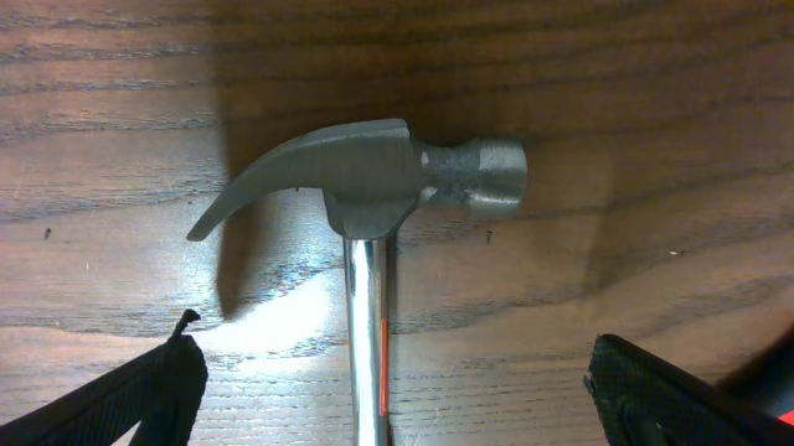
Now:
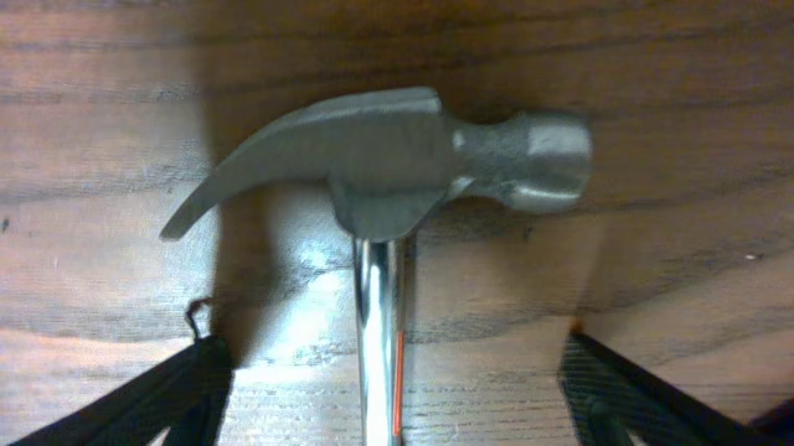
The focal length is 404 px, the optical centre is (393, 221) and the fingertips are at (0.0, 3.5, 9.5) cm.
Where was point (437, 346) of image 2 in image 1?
[417, 336]
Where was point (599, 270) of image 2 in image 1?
[551, 266]
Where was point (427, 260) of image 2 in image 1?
[406, 260]
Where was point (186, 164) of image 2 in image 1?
[206, 179]
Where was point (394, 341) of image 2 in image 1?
[379, 330]
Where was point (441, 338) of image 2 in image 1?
[420, 329]
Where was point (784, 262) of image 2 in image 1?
[701, 257]
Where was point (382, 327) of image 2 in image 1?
[369, 316]
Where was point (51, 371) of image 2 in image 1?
[76, 364]
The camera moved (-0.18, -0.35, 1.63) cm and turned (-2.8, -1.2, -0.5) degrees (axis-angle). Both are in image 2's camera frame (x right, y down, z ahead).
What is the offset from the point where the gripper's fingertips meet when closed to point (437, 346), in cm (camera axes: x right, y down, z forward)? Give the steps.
In image 1: (417, 336)
Lens distortion: small
Without the rotation = (417, 336) rotated by (2.8, 1.2, 0.5) degrees = (424, 315)
Parallax in y = 315 - 346 = -31 px
Pixels from centre = 315 - 221 = 94 px
Depth = (focal length * move down - pixels from centre * move ahead) / parallax = (404 * (-0.35) - 94 * 1.63) / (-31) = (-141.4 - 153.22) / (-31) = -294.62 / (-31) = 9.5 cm
Right of the camera = (x - centre x) * depth / focal length = (437 - 393) * 9.5 / 404 = 1.0 cm
Down from the camera = (y - centre y) * depth / focal length = (346 - 221) * 9.5 / 404 = 2.9 cm
From the fingertips = (right, down, depth) - fingertips = (1.0, 2.9, 9.5) - (0.0, 3.5, 9.5) = (1.0, -0.6, 0.0) cm
Between the fingers? yes
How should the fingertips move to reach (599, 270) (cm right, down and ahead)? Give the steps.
In image 1: (551, 266)
Lens distortion: small
Without the rotation = (551, 266) rotated by (2.8, 1.2, 0.5) degrees = (560, 248)
Parallax in x = 560 - 599 = -39 px
Pixels from centre = 560 - 393 = 167 px
Depth = (focal length * move right - pixels from centre * move ahead) / parallax = (404 * (-0.18) - 167 * 1.63) / (-39) = (-72.72 - 272.21) / (-39) = -344.93 / (-39) = 8.8 cm
Right of the camera = (x - centre x) * depth / focal length = (599 - 393) * 8.8 / 404 = 4.5 cm
Down from the camera = (y - centre y) * depth / focal length = (270 - 221) * 8.8 / 404 = 1.1 cm
From the fingertips = (right, down, depth) - fingertips = (4.5, 1.1, 8.8) - (0.0, 3.5, 9.5) = (4.5, -2.4, -0.7) cm
Between the fingers? no
